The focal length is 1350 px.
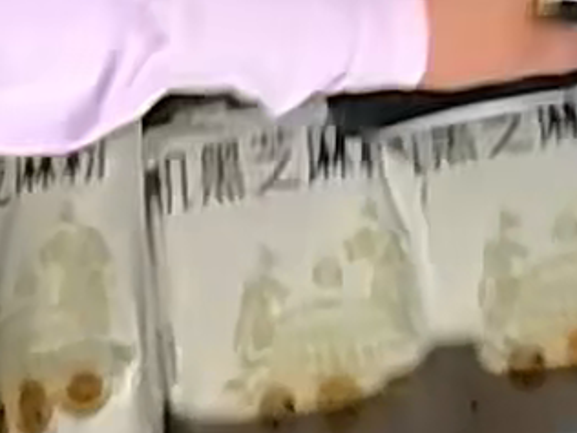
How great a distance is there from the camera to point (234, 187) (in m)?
0.60

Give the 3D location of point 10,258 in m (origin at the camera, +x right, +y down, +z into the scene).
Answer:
(-0.123, 0.019, 0.604)

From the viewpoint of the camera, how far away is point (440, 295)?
0.60 m

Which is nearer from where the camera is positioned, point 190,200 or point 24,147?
point 24,147

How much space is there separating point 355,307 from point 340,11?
0.509 feet

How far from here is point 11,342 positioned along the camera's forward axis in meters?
0.58

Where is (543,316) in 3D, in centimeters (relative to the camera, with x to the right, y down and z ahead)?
(11.1, 4.4, 58.1)

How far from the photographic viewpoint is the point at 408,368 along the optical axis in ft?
1.87

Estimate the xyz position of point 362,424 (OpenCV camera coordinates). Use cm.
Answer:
(3.1, 8.8, 56.5)

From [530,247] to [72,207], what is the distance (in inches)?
7.92

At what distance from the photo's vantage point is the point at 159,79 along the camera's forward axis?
1.513ft

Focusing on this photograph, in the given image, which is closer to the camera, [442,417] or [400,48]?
[400,48]

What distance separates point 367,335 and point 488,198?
85 mm

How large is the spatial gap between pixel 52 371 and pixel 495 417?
0.617 ft

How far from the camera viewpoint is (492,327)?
0.58m

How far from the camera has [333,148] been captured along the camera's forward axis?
0.59m

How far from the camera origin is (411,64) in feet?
1.57

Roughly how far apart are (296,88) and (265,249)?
13.4 cm

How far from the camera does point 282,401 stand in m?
0.56

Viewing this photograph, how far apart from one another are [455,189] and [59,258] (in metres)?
0.18

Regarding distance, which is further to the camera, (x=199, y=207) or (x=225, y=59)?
(x=199, y=207)
